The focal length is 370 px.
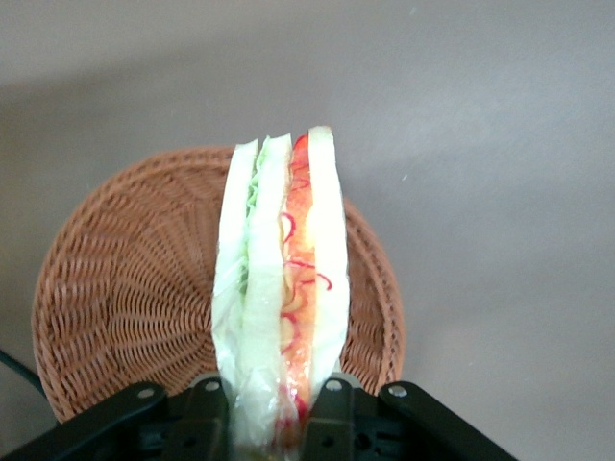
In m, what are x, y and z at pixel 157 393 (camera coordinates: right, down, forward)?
(-0.046, 0.048, 0.112)

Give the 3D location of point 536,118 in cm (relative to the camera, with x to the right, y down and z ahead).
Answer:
(19.7, -10.1, 32.1)

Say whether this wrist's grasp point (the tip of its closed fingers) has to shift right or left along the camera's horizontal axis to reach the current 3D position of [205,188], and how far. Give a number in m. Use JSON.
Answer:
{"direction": "left", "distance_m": 0.073}

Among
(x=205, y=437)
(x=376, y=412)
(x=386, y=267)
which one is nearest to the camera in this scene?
(x=205, y=437)

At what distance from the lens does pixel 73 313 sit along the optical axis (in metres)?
0.309

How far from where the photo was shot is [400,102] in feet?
1.062

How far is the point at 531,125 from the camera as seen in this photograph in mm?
322

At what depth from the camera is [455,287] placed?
33.5 cm

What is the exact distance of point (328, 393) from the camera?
0.112 m

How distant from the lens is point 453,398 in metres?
0.343

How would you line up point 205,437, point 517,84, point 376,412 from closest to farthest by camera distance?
1. point 205,437
2. point 376,412
3. point 517,84

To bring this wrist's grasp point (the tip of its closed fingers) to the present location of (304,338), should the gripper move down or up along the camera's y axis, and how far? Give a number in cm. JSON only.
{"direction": "up", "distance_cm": 1.9}

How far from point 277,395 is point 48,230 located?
13.04 inches

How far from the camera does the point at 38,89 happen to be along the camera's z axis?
332 millimetres

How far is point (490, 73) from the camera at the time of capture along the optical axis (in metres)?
0.320

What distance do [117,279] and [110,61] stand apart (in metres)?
0.193

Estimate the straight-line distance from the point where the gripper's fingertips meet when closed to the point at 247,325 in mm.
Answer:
49

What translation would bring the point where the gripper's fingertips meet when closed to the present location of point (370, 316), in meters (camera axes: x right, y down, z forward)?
(0.061, 0.013, 0.137)

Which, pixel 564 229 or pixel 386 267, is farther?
pixel 564 229

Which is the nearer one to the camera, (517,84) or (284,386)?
(284,386)

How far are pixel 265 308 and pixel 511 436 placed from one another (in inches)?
13.41

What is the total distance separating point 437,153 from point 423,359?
187 mm

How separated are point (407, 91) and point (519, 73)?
0.096m

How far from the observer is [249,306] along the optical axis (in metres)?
0.125

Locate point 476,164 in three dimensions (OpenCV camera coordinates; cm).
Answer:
(14.6, -6.2, 32.6)

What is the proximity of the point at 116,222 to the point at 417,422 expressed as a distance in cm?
28.5

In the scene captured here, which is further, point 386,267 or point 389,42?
point 389,42
